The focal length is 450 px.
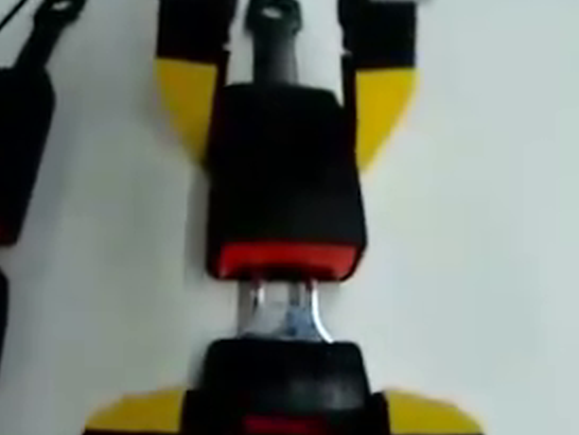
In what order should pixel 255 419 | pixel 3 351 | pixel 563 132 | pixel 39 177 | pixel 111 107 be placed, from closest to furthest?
pixel 255 419, pixel 3 351, pixel 39 177, pixel 111 107, pixel 563 132

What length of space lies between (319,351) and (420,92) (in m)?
0.144

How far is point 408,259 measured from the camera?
17.1cm

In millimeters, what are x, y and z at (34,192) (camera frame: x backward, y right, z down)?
(-160, -102, -9)

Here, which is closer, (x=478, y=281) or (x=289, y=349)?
(x=289, y=349)

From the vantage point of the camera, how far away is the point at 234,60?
0.204 meters

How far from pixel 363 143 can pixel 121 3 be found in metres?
0.161

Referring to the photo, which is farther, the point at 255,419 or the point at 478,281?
the point at 478,281

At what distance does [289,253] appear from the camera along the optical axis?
138mm

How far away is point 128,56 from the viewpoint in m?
0.198

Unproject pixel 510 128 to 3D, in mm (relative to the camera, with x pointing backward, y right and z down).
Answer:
(-212, 116, -45)

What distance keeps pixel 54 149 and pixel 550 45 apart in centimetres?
30.8

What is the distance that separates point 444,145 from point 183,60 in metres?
0.125

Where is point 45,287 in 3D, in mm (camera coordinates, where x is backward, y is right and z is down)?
(-145, -88, 26)

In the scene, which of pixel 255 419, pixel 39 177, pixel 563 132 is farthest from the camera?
pixel 563 132

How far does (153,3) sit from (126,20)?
0.065 ft

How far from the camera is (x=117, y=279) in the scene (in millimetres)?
151

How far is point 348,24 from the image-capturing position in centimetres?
12.9

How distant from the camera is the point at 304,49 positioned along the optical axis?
0.214m

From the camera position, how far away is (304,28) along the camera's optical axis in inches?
8.73

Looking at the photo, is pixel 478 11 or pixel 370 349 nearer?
pixel 370 349

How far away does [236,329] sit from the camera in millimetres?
149

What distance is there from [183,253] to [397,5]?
0.111 metres
